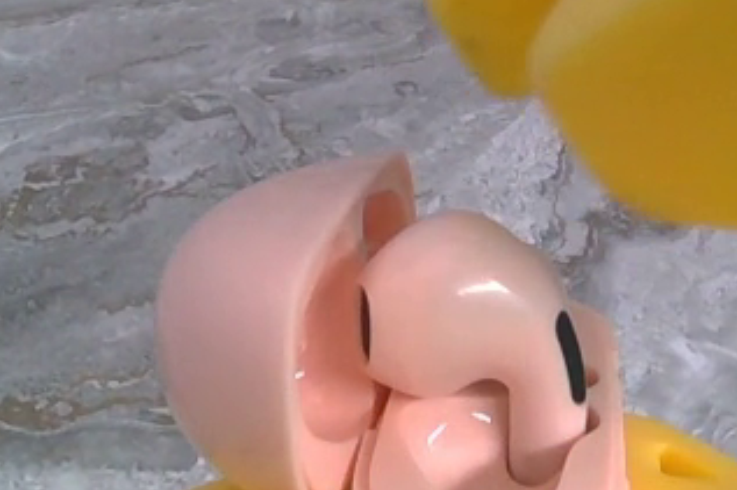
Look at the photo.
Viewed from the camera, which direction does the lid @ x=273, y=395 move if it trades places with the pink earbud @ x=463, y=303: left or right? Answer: right
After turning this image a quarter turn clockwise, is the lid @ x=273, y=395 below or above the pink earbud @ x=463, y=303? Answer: above
